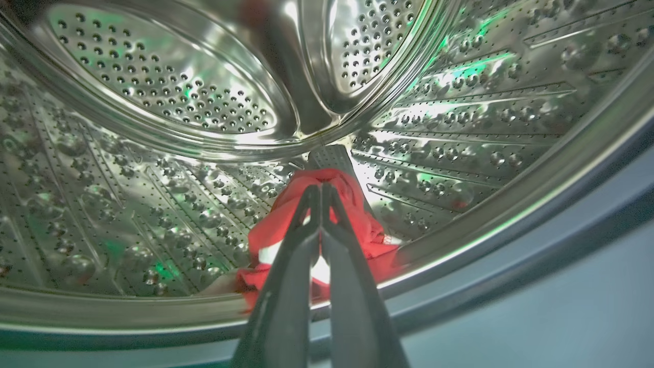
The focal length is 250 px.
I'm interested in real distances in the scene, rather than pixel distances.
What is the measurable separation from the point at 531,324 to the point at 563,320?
15mm

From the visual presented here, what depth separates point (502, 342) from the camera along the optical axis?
0.435 ft

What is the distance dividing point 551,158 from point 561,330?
10.0cm

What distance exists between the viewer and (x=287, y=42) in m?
0.333

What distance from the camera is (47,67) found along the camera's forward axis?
0.853 feet

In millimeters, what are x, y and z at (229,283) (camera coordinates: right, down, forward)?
(-76, 85, 198)

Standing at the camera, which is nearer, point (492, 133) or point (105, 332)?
point (105, 332)

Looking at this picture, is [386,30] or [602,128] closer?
[602,128]

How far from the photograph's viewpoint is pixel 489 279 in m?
0.152

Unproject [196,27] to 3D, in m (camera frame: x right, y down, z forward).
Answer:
(-0.158, -0.184, 0.302)

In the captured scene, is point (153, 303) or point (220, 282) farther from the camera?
point (220, 282)

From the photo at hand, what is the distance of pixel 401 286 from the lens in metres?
0.181

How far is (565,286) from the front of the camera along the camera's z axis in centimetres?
12.3

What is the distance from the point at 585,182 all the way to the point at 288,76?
342 mm

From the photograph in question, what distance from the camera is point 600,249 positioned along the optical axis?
0.116 m

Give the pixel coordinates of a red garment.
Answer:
[358,209]

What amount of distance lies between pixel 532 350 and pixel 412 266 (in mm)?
80

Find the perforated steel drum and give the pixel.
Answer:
[153,92]

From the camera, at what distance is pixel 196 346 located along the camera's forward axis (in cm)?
14.9
